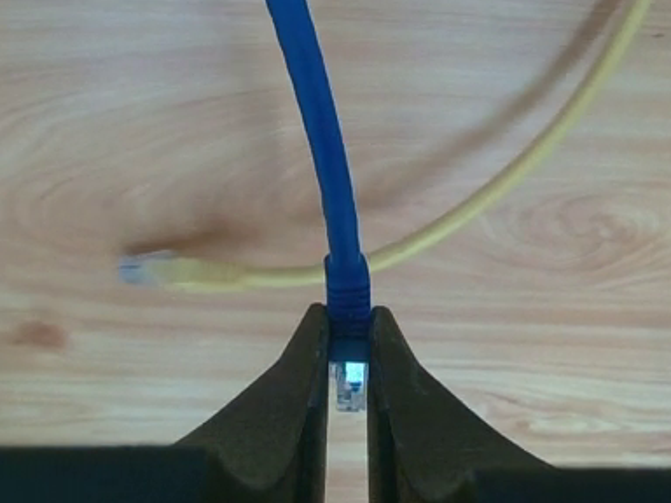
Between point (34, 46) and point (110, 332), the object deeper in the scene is point (110, 332).
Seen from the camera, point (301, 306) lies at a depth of 24 cm.
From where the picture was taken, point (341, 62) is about 20 cm away.
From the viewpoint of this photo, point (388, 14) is 19 cm away.
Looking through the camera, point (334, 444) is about 8 cm away.
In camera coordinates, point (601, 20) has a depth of 19 cm.
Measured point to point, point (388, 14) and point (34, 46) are 10 cm apart.
